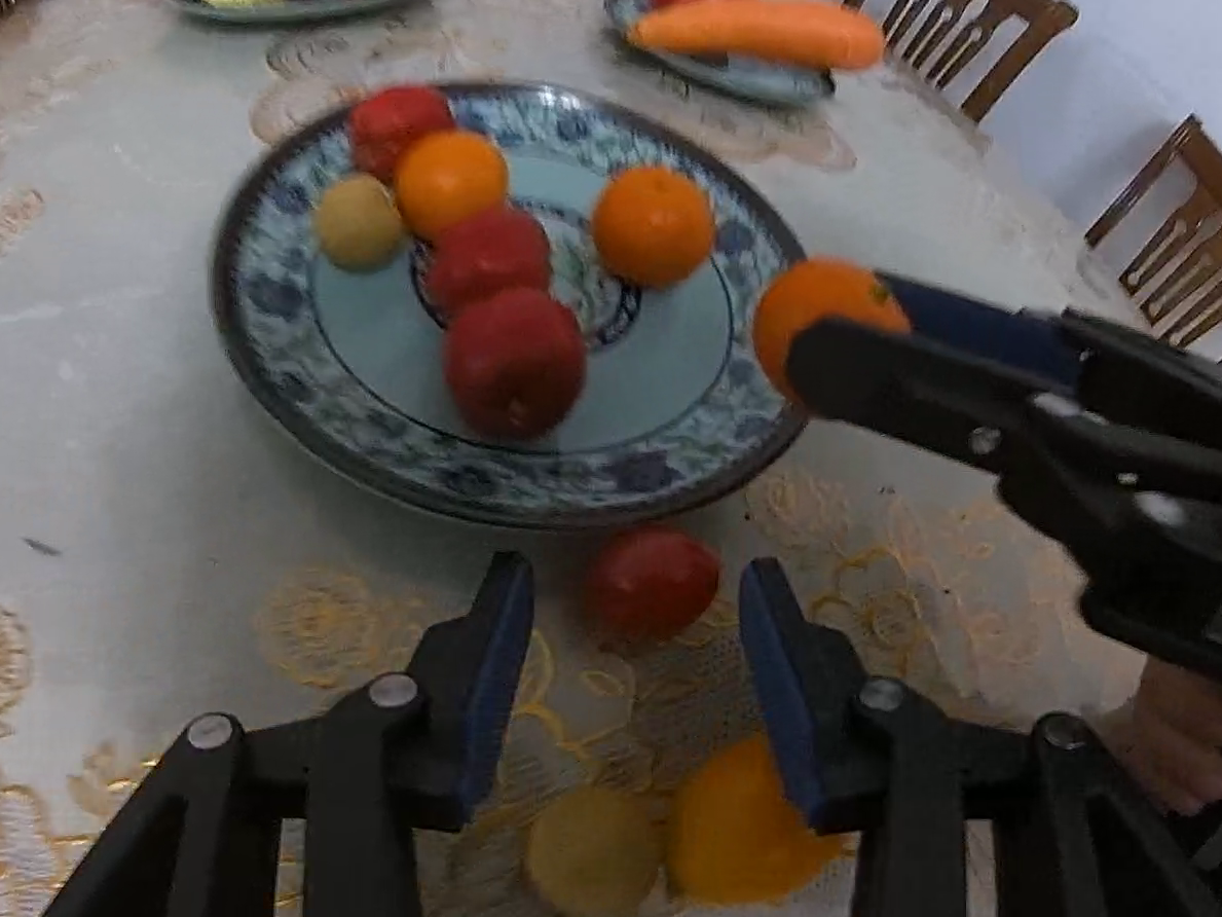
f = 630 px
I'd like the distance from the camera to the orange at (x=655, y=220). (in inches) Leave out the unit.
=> 6.5
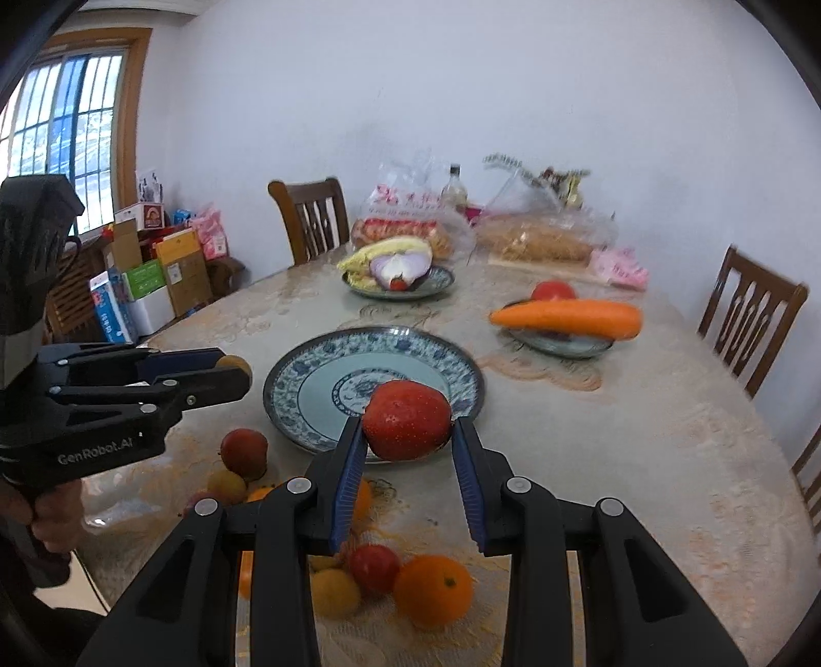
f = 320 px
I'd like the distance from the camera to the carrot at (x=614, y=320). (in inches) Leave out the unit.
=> 11.5
